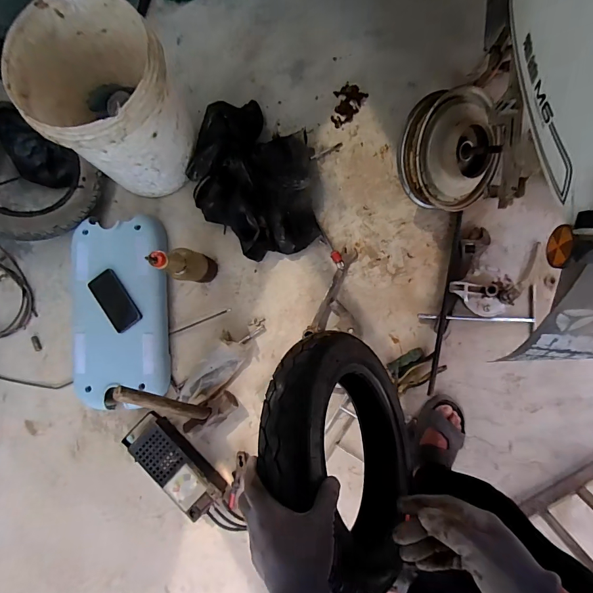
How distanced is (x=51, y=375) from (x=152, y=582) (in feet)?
2.029

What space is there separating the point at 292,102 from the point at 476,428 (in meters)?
0.983

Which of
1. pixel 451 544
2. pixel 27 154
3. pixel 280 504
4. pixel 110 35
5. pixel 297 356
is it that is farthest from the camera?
pixel 27 154

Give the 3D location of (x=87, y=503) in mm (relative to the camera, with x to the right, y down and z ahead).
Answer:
(-572, 567, 1007)

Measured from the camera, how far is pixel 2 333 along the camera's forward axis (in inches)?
41.21

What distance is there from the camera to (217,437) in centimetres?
96.1

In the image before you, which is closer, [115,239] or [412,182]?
[412,182]

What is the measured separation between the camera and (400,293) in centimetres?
94.9

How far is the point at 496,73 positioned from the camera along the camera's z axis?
81.5 cm

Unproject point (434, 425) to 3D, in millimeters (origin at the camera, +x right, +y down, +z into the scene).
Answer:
(326, 305, 870)

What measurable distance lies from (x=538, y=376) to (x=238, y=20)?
1.252 meters

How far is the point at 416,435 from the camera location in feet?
2.912

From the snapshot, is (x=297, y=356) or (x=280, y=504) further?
(x=297, y=356)

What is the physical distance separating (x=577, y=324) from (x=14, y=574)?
1.456 m

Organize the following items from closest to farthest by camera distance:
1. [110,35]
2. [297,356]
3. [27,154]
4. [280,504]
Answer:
[280,504] → [297,356] → [110,35] → [27,154]

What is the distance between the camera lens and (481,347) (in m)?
0.909

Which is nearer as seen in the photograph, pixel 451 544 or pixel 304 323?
pixel 451 544

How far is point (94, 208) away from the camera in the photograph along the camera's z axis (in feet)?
3.451

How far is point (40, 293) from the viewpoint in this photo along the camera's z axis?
3.504 feet

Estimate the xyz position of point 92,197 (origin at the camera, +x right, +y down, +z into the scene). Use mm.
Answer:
(-555, -270, 1009)

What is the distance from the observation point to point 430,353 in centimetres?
91.7

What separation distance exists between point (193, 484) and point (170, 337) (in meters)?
0.377

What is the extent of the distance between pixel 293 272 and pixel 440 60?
69.0cm
